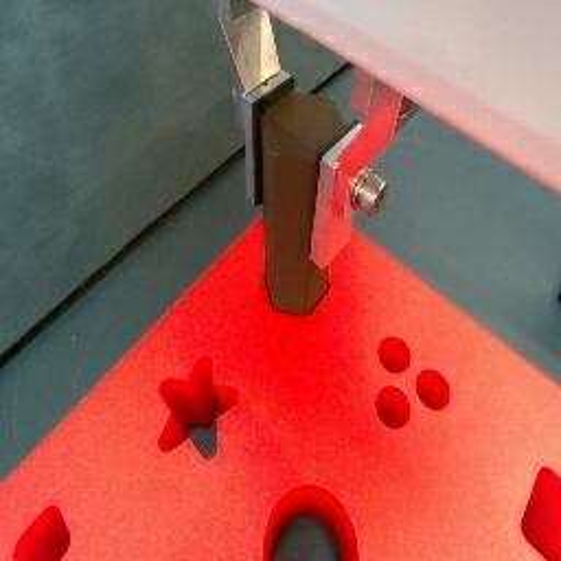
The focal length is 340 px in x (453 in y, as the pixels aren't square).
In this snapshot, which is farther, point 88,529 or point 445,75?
point 88,529

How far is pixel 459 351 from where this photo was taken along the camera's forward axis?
161mm

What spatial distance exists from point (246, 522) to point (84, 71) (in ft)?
0.817

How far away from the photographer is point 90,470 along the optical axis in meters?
0.146

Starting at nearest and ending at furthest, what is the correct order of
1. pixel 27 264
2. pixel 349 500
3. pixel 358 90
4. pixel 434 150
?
pixel 358 90
pixel 349 500
pixel 27 264
pixel 434 150

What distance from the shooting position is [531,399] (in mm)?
148

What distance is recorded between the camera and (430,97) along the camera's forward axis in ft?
0.219

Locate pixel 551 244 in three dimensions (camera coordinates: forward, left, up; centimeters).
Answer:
(24.8, -20.2, 2.1)

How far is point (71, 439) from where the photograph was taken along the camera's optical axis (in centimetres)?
15.3

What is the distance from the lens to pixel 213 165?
11.66 inches

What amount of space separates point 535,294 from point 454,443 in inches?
5.55

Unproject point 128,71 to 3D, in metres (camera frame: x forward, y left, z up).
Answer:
(0.259, 0.111, 0.121)

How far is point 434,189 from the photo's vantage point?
0.280 metres

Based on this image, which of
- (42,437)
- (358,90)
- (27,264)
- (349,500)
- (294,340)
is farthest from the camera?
(27,264)

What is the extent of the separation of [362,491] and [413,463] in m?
0.023

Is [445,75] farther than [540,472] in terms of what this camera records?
No

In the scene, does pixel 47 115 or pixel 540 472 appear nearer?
pixel 540 472

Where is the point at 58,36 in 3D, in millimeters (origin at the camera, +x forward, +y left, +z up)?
(236, 150, 129)

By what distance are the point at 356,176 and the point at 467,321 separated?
9.7cm

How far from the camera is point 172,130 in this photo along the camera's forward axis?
276 mm

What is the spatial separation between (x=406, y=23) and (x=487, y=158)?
0.916 ft

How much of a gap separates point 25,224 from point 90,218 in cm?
4.0

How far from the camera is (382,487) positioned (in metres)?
0.136
